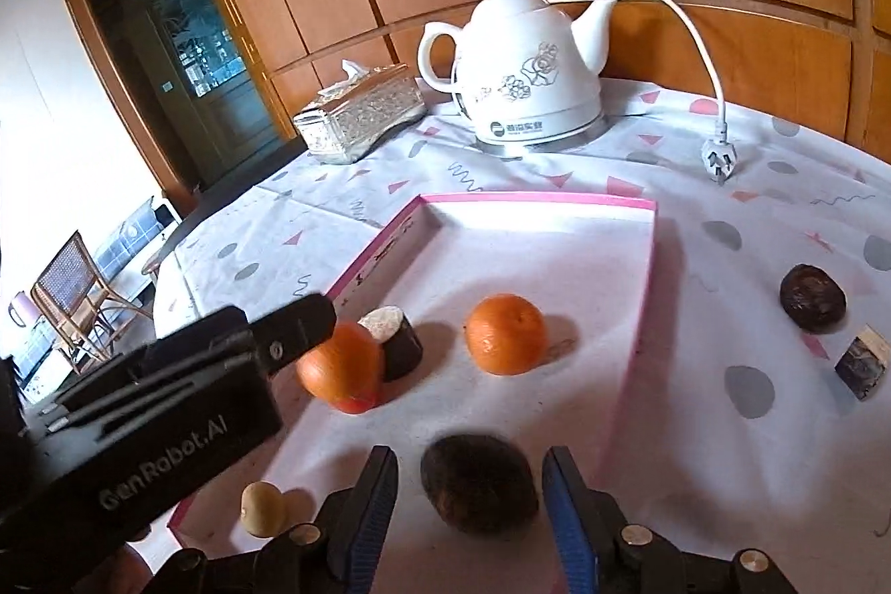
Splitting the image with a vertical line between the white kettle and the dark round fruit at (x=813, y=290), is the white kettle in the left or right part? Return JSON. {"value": "left"}
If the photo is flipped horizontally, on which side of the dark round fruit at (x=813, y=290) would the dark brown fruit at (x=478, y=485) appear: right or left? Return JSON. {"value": "right"}
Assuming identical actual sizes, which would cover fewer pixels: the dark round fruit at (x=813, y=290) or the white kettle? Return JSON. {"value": "the white kettle"}
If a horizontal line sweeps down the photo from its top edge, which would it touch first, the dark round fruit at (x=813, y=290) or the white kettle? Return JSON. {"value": "the white kettle"}
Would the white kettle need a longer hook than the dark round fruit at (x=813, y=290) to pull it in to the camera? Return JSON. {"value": "yes"}
